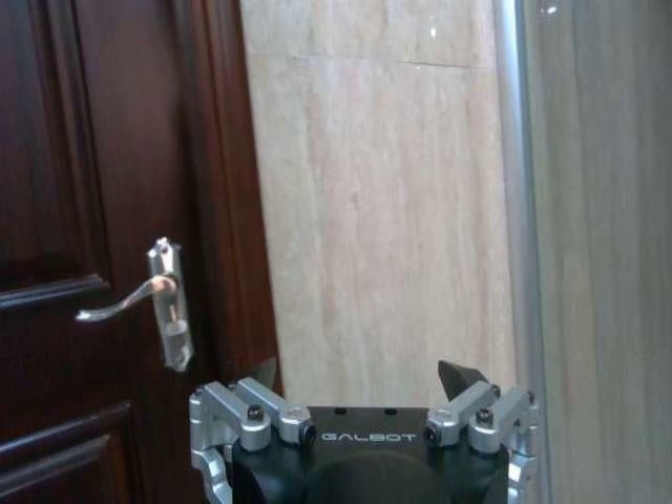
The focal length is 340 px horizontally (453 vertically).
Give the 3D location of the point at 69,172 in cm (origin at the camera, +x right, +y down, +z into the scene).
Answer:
(-36.0, -8.2, 45.3)

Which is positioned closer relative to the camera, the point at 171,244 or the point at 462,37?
the point at 171,244

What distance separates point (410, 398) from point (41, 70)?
0.638 meters

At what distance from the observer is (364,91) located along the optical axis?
54.2cm

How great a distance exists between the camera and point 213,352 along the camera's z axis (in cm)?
49.0

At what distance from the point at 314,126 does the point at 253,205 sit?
133 mm

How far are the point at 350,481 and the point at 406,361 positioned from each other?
1.604 feet

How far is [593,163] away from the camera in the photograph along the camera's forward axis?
86.3 cm

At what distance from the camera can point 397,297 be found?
573 mm

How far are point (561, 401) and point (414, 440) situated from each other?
0.807 metres

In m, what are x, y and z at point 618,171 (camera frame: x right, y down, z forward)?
(0.748, -0.169, 0.916)

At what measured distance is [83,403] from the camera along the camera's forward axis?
0.462 meters

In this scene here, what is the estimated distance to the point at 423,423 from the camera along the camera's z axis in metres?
0.132

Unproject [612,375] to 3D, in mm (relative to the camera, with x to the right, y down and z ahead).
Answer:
(707, 234, 884)

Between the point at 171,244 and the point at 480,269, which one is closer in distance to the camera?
the point at 171,244

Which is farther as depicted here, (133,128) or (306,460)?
(133,128)

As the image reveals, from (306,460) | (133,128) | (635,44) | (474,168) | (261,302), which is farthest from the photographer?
(635,44)

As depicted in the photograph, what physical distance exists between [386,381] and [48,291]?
19.21 inches

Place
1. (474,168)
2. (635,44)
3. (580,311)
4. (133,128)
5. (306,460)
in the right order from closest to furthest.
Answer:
(306,460) → (133,128) → (474,168) → (580,311) → (635,44)

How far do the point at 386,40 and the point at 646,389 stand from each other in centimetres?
103.9

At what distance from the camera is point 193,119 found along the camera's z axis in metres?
0.448

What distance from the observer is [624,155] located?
927mm

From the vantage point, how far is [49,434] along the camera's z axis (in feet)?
1.467
